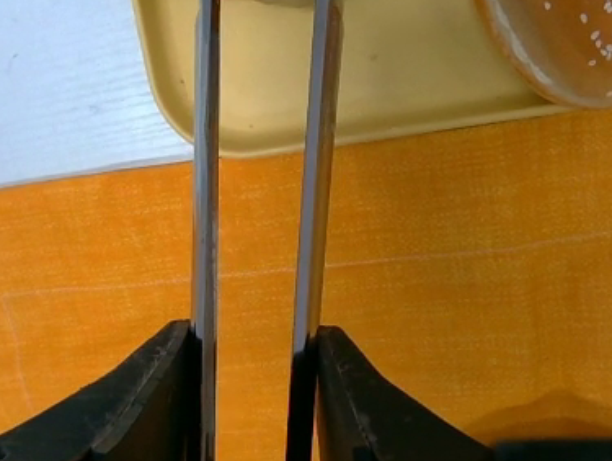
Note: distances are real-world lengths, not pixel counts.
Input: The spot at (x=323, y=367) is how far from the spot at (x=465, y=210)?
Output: 13 cm
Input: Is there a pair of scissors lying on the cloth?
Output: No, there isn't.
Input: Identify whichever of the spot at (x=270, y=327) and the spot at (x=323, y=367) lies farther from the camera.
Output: The spot at (x=270, y=327)
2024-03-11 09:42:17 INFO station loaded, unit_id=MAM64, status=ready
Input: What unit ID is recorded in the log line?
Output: MAM64
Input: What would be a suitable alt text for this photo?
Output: A two-fingered gripper reaches over a cloth toward a tray with a seeded bun-like item near its edge.
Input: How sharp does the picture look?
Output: It is a little soft, with fine detail somewhat smeared.
